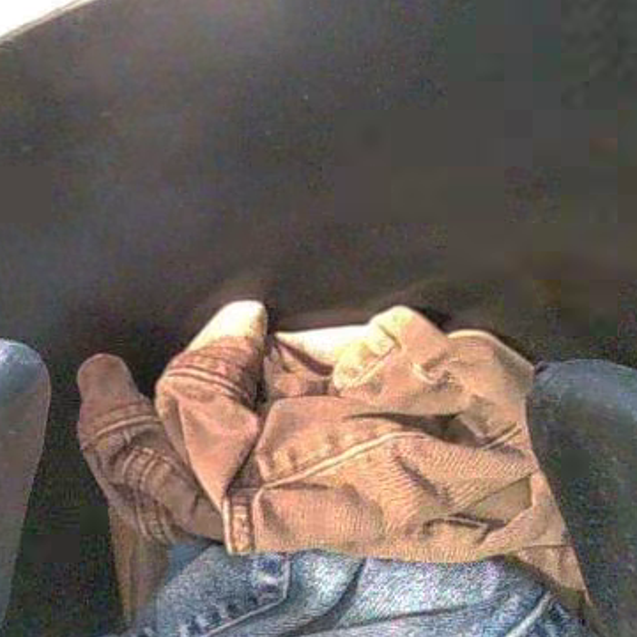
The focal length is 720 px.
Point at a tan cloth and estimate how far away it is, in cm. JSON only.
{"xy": [384, 448], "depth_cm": 23.3}
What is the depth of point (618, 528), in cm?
8.1
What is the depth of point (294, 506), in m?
0.235
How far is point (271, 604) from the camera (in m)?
0.234
